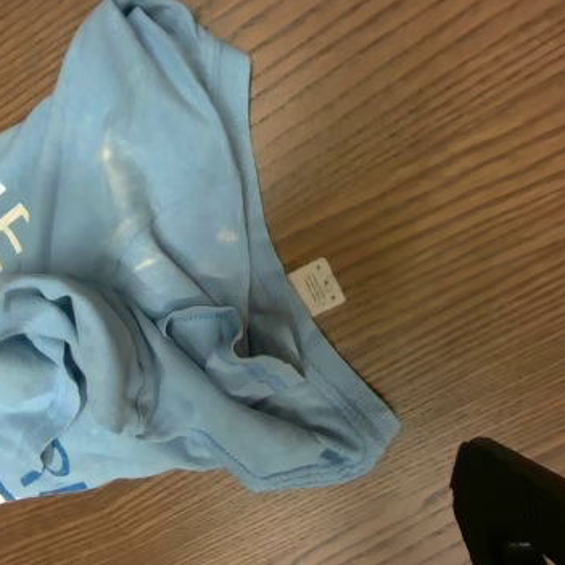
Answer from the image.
1. Which way must you shift to be aligned with the blue fabric near (49, 313): left or right?
Left
2. Question for the scene: gripper goes 7 centimeters ahead in its facing direction — is the blue fabric near (49, 313) still beyond it?
Yes
